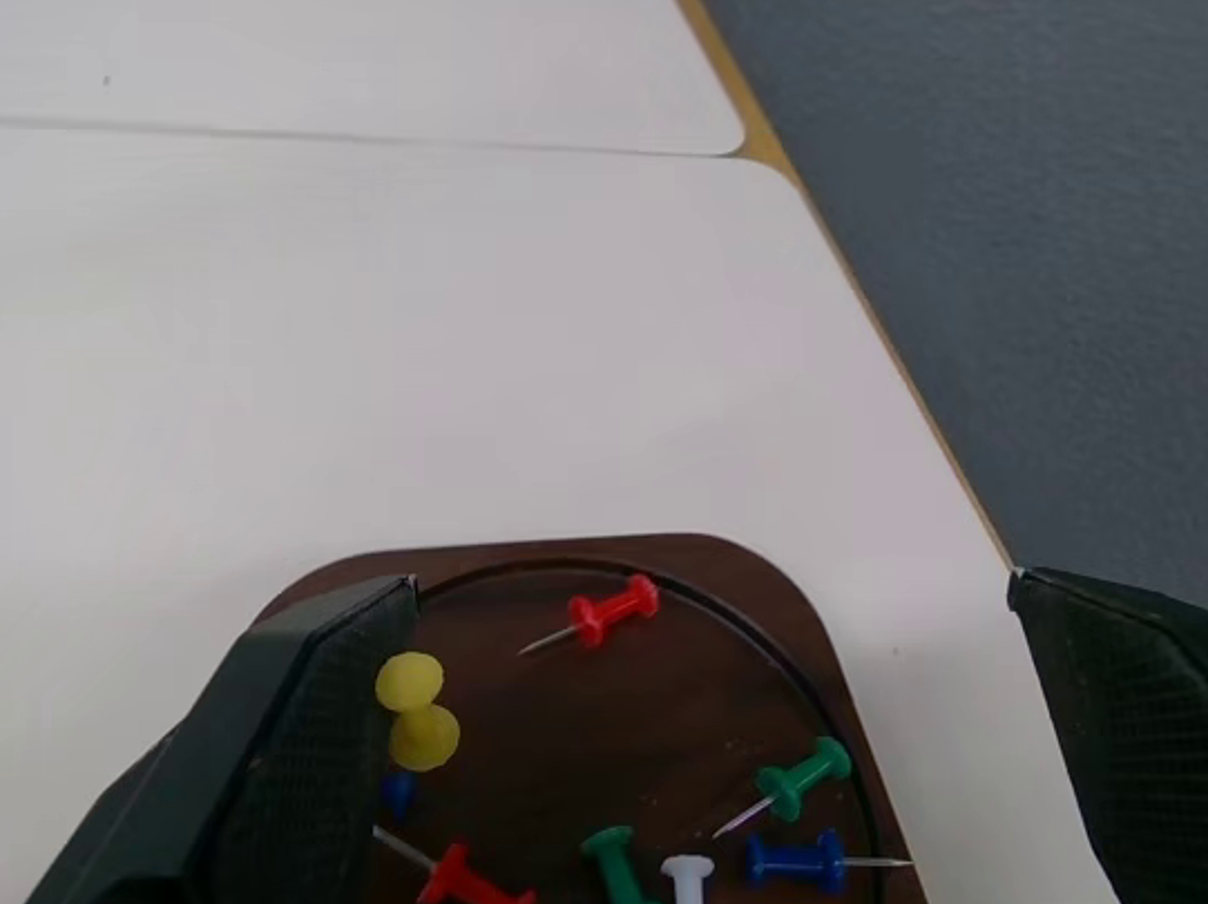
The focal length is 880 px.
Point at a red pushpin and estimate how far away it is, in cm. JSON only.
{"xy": [590, 621], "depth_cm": 15.8}
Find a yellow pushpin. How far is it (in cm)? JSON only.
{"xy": [411, 677], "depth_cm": 9.4}
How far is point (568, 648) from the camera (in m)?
0.16
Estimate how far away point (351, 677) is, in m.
0.08
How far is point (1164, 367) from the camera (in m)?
0.37
